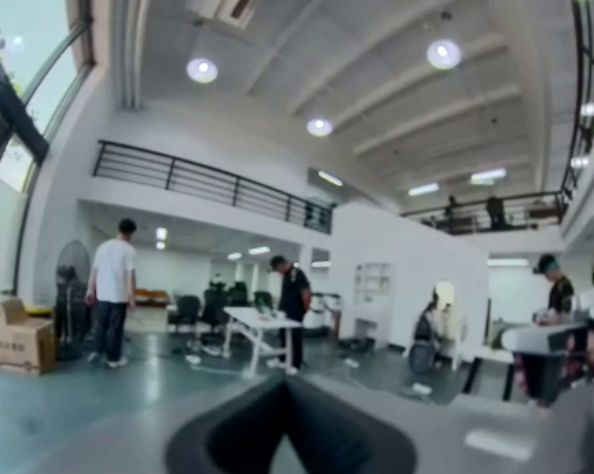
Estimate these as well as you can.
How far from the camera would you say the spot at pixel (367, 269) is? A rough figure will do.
Close to 469 cm.
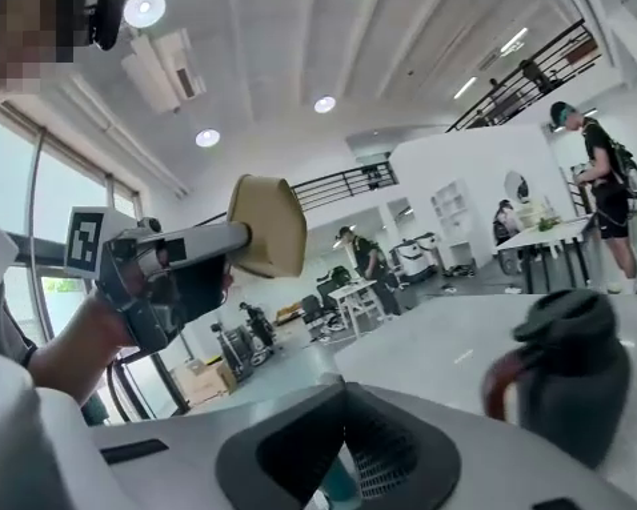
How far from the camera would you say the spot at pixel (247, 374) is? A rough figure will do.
Close to 317 cm.
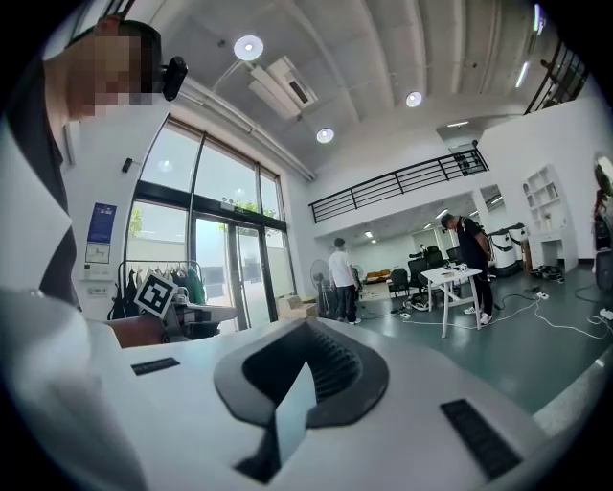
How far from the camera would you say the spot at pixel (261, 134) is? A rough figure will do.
Close to 307 cm.
